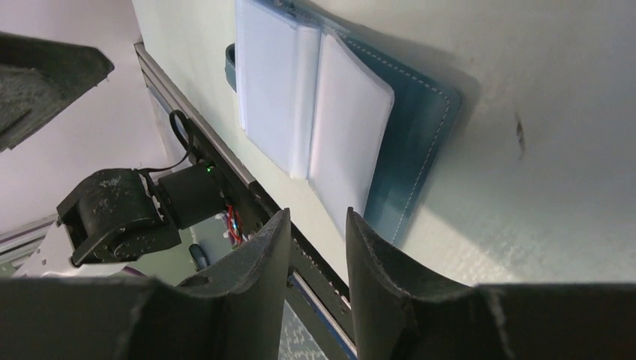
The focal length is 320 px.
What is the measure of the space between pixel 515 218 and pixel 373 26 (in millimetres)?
91

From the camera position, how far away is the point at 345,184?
0.554 ft

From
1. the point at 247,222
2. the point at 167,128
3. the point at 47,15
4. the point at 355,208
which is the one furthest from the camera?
the point at 167,128

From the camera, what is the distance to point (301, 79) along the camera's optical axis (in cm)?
16.6

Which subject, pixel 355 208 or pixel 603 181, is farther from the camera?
pixel 355 208

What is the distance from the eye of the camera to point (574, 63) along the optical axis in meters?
0.08

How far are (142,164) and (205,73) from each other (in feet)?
1.47

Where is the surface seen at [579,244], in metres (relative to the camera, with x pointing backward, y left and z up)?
(-0.099, -0.080, -0.020)

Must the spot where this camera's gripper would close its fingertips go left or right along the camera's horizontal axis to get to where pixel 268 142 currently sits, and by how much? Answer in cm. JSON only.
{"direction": "left", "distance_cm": 3.4}

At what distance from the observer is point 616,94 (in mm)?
79

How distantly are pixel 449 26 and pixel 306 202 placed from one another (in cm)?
16.1

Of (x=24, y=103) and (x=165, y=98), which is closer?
(x=24, y=103)

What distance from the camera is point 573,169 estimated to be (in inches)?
3.63

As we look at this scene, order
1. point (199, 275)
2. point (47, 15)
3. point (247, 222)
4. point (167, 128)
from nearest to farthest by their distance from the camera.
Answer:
point (199, 275) → point (247, 222) → point (47, 15) → point (167, 128)

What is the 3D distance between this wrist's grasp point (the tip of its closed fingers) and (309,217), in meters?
0.10

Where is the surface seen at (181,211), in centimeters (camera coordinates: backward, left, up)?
(-33.5, 14.4, -3.2)

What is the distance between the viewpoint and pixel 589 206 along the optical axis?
93 mm

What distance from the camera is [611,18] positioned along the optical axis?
7.5cm

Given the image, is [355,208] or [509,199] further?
[355,208]

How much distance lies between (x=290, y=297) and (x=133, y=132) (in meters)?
0.47

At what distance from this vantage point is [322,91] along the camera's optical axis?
0.16 meters

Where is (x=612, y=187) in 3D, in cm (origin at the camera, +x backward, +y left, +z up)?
(-8.7, -7.9, -0.2)

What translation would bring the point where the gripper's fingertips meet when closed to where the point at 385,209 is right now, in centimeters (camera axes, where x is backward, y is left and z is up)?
(-0.8, -3.3, 0.3)

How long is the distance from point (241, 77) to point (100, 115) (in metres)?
0.47

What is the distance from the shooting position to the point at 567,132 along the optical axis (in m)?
0.09

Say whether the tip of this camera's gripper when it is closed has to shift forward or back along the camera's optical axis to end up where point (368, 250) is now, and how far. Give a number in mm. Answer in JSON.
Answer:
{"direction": "back", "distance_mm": 55}

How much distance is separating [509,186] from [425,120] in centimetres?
3.7
